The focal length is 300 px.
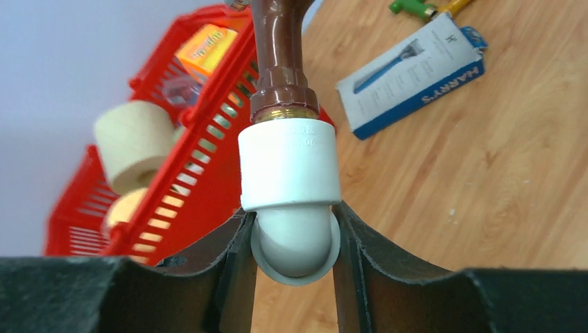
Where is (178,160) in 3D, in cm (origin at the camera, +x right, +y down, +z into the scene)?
(-13.2, -1.0, 32.7)

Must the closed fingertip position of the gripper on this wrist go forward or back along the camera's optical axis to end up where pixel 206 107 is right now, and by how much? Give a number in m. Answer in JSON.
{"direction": "forward", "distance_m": 0.176}

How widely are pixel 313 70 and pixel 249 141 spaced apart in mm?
567

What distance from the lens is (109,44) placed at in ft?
1.73

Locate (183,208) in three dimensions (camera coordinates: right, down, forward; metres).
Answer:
(-0.141, 0.048, 0.364)

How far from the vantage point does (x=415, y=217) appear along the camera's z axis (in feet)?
1.21

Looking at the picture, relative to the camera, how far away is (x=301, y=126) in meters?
0.10

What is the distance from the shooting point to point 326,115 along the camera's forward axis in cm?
47.6

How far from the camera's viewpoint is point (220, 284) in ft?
0.21

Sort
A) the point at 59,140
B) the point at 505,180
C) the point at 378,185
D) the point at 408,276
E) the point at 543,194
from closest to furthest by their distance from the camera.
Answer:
1. the point at 408,276
2. the point at 543,194
3. the point at 505,180
4. the point at 378,185
5. the point at 59,140

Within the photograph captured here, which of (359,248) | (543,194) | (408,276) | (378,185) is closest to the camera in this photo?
(408,276)

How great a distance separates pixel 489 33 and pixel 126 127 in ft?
1.74

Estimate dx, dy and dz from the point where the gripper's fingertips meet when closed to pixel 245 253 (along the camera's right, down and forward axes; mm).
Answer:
(-16, 9, -55)

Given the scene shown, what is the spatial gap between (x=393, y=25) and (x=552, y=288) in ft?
1.92

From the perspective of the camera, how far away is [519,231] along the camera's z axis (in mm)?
296

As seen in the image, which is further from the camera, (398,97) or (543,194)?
(398,97)

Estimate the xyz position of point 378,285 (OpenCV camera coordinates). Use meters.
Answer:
(0.017, 0.025, 0.064)

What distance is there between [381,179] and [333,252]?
0.33 metres

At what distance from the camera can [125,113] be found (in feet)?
1.45

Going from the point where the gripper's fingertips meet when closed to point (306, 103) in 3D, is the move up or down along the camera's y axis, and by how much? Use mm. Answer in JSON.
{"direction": "up", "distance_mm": 40}

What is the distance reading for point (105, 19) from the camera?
0.51 metres

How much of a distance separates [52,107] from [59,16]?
5.86 inches

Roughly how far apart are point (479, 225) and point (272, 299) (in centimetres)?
30.3

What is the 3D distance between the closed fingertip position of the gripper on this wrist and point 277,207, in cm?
5.2

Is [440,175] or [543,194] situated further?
[440,175]

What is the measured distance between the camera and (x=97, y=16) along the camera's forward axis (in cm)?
50.4

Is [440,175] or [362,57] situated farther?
[362,57]
